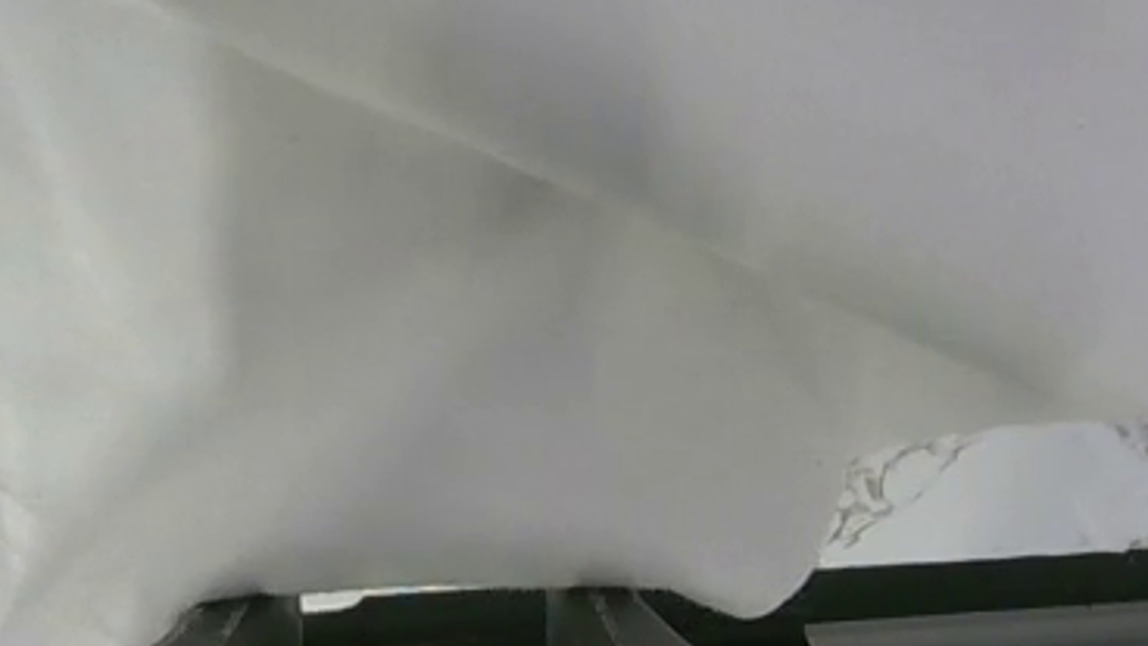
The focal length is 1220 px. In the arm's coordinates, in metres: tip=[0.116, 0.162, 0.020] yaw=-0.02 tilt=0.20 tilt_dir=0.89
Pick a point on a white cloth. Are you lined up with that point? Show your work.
White cloth: at (101, 135)
Spot straight below the gripper: (420, 563)
Offset right in the image ~ -0.030 m
Offset up in the image ~ 0.055 m
Image right, in the arm's axes = (cos(yaw), sin(yaw)) = (cos(-0.02), sin(-0.02)) = (1.000, -0.020)
Image up, in the arm's axes = (-sin(yaw), cos(yaw)) = (0.020, 1.000)
Move = offset right * image right + offset up * image up = -0.030 * (1.000, -0.020) + 0.055 * (0.020, 1.000) = (-0.029, 0.056) m
Goal = tip + move = (0.116, 0.162) + (-0.029, 0.056) = (0.087, 0.218) m
Distance to move = sqrt((-0.029)**2 + 0.056**2) = 0.063 m
Lined up (within 0.02 m)? 0.063 >= 0.02, so no
